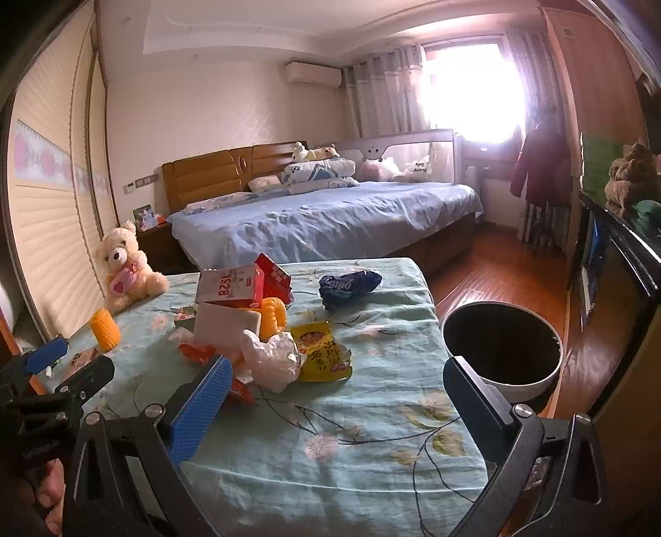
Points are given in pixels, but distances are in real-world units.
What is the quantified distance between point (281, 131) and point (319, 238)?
259.1 cm

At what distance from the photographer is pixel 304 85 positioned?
2.615 meters

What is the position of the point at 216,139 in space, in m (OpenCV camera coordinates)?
(-1.271, -1.551, 2.192)

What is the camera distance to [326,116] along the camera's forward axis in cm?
296.8

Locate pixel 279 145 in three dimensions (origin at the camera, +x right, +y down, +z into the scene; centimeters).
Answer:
(-66.3, -162.6, 263.5)

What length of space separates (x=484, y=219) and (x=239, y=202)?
2443 millimetres

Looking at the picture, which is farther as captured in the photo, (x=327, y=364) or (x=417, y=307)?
(x=417, y=307)

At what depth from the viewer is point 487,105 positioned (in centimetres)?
176.2

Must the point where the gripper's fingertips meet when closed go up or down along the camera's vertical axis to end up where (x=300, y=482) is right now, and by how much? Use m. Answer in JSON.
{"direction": "down", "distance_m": 0.127}

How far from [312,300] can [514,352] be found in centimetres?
37.9

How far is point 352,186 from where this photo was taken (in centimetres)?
198.8

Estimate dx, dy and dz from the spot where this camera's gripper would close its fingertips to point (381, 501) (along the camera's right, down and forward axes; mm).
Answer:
(34, 130, 10)

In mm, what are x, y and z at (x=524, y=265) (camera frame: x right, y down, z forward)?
(1393, -134, 1506)

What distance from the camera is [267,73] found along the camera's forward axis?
7.400 feet

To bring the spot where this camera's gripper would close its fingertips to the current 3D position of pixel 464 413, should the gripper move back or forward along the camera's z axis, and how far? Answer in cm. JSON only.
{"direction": "back", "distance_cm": 5.0}

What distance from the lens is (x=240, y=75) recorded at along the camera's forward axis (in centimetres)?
207.2

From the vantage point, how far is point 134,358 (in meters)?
0.316

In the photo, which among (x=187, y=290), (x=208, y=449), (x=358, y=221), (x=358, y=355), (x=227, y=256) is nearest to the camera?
(x=208, y=449)

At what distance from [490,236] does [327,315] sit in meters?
2.341

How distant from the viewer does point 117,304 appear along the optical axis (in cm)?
45.8

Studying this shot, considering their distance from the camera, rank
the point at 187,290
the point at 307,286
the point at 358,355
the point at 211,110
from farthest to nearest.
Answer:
the point at 211,110 → the point at 187,290 → the point at 307,286 → the point at 358,355

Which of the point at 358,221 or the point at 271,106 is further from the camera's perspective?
the point at 271,106

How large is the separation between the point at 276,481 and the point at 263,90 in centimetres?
339.4

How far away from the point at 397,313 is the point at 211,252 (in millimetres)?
643

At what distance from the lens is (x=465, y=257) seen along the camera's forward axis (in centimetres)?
171.0

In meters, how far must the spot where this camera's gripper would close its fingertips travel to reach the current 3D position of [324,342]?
0.136

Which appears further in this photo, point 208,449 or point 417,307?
point 417,307
